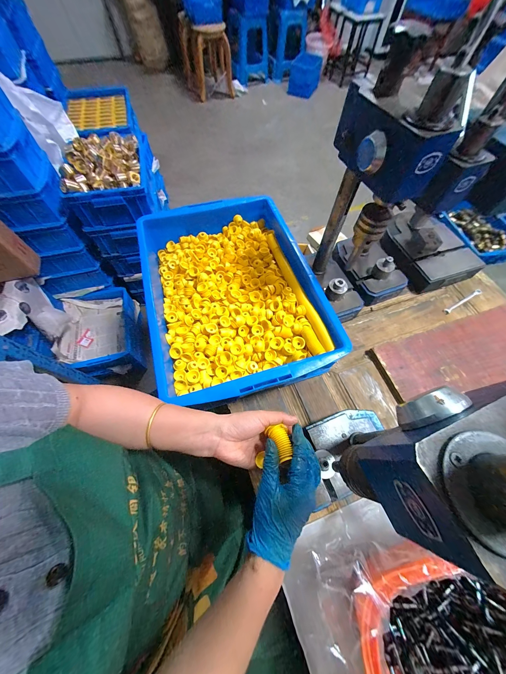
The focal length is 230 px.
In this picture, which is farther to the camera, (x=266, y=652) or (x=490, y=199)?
(x=490, y=199)

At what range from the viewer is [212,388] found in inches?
15.21

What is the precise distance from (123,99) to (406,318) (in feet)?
5.592

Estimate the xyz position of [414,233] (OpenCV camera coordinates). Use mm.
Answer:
(452, -289, 649)

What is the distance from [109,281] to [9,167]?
1.508 feet

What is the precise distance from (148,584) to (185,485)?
0.123 metres

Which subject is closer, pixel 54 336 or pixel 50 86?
pixel 54 336

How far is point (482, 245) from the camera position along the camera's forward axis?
53.72 inches

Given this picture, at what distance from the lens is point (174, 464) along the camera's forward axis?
0.400 metres

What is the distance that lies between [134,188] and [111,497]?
83.6 centimetres

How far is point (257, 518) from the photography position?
26.8 cm

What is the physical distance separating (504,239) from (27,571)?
2.095 metres

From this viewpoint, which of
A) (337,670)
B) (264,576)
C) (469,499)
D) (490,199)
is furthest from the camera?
(490,199)

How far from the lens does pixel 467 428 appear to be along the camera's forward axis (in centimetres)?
13.1

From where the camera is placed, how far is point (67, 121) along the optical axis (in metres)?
1.087

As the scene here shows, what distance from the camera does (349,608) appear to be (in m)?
0.266

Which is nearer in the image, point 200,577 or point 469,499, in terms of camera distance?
point 469,499

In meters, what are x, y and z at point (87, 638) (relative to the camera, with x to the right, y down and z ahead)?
(-0.124, 0.225, 0.173)

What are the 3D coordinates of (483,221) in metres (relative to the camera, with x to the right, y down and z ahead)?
(1.362, -0.685, 1.372)

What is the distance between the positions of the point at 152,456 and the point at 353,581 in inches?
12.25

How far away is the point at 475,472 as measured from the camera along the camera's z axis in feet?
0.385

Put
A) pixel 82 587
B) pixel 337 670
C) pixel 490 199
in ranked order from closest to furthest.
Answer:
pixel 82 587
pixel 337 670
pixel 490 199

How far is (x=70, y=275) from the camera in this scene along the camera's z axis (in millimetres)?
921
